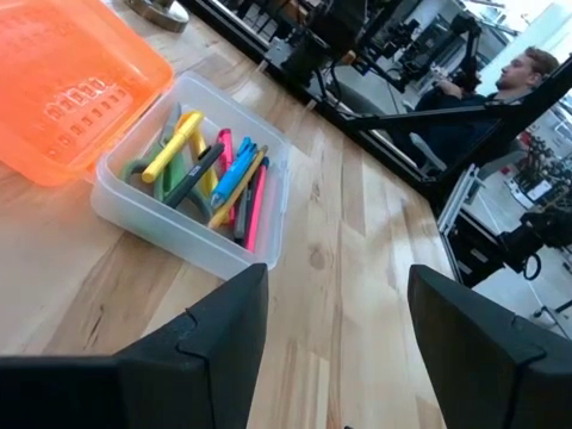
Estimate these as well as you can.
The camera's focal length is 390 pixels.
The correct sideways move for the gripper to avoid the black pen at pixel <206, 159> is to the right.
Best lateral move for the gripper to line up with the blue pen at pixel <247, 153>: left.
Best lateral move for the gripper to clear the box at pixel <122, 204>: right.
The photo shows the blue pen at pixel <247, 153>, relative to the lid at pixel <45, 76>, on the right.
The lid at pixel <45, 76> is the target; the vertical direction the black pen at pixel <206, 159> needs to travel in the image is up.
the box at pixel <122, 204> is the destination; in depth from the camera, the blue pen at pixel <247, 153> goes closer
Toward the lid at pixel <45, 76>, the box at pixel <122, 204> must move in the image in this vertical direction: up.
